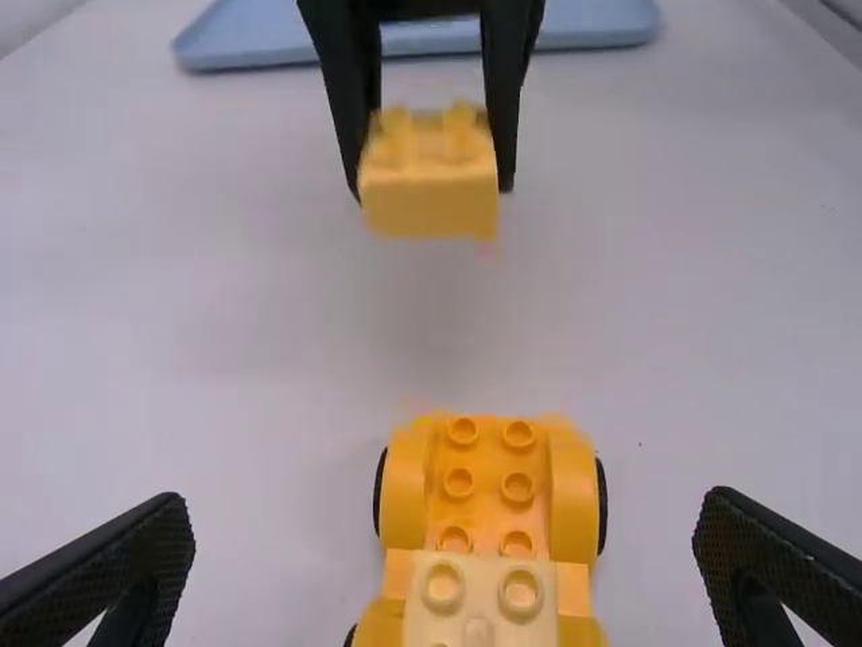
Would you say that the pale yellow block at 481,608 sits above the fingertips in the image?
Nope.

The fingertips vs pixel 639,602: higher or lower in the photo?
Higher.

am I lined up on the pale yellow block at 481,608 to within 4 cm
Yep.

